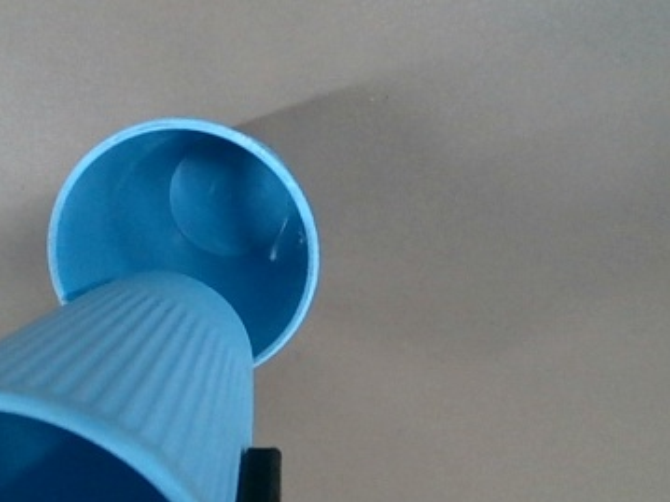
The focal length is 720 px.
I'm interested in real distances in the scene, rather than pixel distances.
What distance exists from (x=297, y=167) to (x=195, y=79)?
5.8cm

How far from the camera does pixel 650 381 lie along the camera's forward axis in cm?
34.3

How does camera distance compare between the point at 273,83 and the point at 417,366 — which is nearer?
the point at 273,83

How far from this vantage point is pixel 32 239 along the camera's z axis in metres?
0.326

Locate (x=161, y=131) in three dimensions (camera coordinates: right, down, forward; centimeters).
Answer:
(-5.5, -3.8, 22.5)

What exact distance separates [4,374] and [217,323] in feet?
0.235

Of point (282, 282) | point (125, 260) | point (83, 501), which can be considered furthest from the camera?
point (282, 282)

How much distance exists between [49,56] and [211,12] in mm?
74

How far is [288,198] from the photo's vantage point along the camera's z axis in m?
0.304

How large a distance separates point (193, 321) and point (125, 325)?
0.025m

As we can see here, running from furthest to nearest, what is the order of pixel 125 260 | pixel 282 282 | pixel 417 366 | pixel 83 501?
pixel 417 366 > pixel 282 282 > pixel 125 260 > pixel 83 501

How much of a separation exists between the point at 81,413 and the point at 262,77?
22.2 cm

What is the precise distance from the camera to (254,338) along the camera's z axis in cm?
25.0

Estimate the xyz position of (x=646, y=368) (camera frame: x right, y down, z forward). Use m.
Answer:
(0.142, 0.054, 0.341)

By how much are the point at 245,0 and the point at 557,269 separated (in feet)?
0.590

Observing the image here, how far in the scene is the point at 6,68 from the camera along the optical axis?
305 mm

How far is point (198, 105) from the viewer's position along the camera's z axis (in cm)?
30.9

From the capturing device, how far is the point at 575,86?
307 mm

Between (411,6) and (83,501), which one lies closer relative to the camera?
(83,501)

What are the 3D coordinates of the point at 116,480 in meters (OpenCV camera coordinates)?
(-0.060, 0.063, 0.196)

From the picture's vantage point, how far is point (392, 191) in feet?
1.048

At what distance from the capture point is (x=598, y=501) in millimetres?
360

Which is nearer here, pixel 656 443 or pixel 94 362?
pixel 94 362
